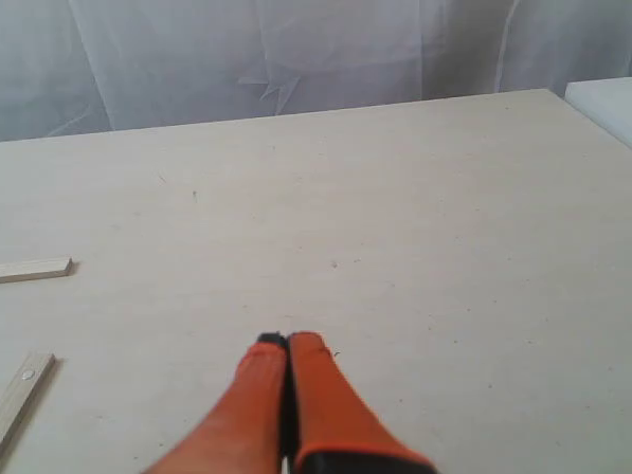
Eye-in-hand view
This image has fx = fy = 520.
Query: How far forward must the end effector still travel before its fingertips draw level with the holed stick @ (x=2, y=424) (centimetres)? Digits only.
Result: 15.3
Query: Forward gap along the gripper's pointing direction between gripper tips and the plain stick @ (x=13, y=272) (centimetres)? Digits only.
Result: 28.8
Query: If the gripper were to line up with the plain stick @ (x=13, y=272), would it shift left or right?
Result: left
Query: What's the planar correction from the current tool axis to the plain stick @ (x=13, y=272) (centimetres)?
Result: left 22.1; down 10.7
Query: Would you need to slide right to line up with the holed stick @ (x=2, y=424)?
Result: no
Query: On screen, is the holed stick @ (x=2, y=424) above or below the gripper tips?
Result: below
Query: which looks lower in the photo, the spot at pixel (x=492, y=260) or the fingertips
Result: the fingertips
